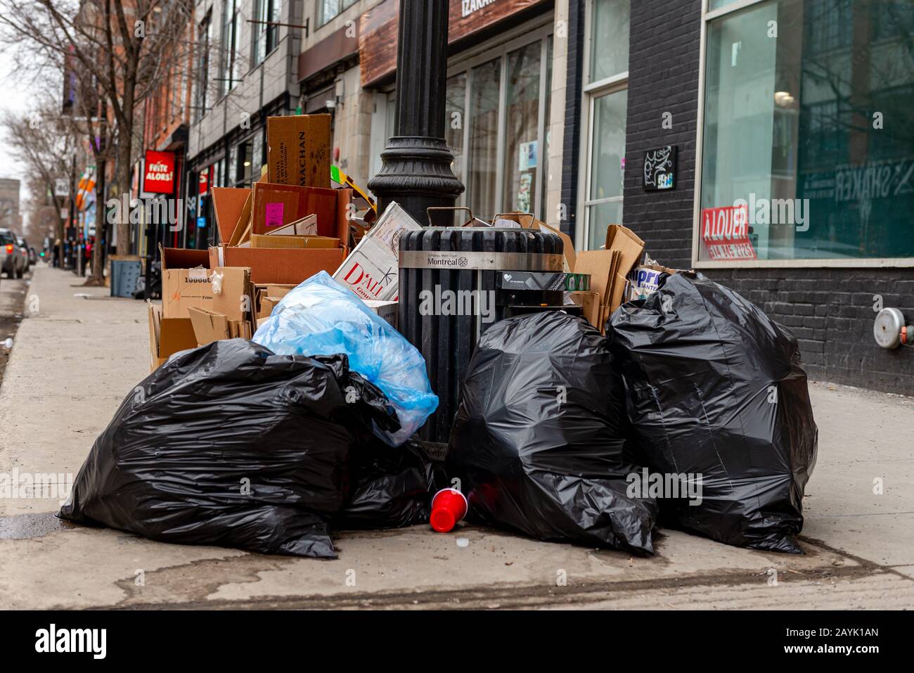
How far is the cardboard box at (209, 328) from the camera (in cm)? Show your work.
Edge pixels: (191, 307), (202, 345)
Actual span ≈ 19.3 cm
Span in pixels = sqrt((202 - 191)^2 + (345 - 307)^2) = 40 px
Focal length ≈ 930 px
Depth = focal length * actual span / span in pixels = 930 * 19.3 / 40 = 448.7 cm
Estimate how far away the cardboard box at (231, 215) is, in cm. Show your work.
Edge pixels: (229, 187), (228, 243)
Actual span ≈ 32.6 cm
Span in pixels = sqrt((229 - 228)^2 + (243 - 187)^2) = 56 px
Depth = focal length * actual span / span in pixels = 930 * 32.6 / 56 = 541.4 cm
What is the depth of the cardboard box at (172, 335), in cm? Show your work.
Edge pixels: (152, 302), (152, 369)
Actual span ≈ 34.6 cm
Span in pixels = 369 - 302 = 67 px
Depth = focal length * actual span / span in pixels = 930 * 34.6 / 67 = 480.3 cm
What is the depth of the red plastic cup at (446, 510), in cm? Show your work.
Edge pixels: (448, 487), (448, 532)
Actual span ≈ 16.6 cm
Span in pixels = 532 - 487 = 45 px
Depth = focal length * actual span / span in pixels = 930 * 16.6 / 45 = 343.1 cm
